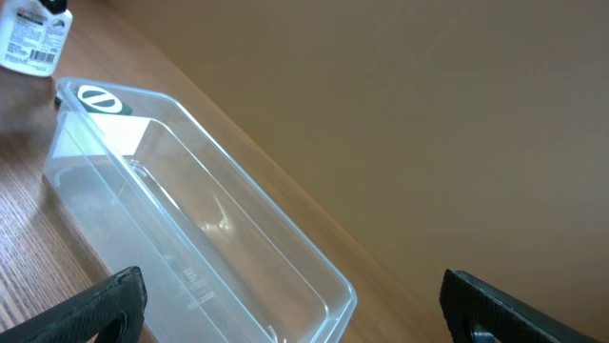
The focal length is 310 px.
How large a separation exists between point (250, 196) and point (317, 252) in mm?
94

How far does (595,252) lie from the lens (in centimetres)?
47.6

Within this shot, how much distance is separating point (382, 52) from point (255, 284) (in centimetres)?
44.7

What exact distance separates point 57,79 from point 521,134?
0.701 metres

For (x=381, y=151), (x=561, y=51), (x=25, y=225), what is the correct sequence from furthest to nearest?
(x=381, y=151) > (x=561, y=51) > (x=25, y=225)

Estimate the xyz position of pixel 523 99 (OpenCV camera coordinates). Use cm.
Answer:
(34.6, -11.0, 47.7)

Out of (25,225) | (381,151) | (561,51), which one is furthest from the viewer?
(381,151)

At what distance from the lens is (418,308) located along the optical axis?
0.569 metres

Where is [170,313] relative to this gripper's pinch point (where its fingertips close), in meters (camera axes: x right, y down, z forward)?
(-0.105, 0.081, 0.152)

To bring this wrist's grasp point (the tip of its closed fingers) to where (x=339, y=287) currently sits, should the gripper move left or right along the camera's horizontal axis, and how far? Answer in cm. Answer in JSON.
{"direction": "right", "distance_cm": 3.5}

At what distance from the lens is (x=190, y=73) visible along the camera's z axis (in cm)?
76.4

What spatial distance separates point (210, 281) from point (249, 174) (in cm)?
28.3

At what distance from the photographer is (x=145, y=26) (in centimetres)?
80.6

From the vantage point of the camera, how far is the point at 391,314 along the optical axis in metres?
0.493

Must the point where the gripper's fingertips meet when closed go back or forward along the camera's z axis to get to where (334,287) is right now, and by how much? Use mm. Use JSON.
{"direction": "forward", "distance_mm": 195}

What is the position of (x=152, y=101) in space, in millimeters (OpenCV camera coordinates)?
(-170, -79, 350)

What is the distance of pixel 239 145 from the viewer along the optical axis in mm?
641

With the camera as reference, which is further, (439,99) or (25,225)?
(439,99)

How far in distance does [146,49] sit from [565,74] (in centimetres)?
83.4

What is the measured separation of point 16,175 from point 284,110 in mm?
470

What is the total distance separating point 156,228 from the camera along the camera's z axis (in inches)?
9.11

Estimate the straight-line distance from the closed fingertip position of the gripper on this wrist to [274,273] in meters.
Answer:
0.319

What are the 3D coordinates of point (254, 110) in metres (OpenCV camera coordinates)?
(-0.107, -0.137, 0.702)

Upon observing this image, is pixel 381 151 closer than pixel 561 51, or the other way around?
pixel 561 51

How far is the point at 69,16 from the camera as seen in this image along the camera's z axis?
38.8 cm

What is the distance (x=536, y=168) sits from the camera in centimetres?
48.8

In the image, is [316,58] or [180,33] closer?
[316,58]
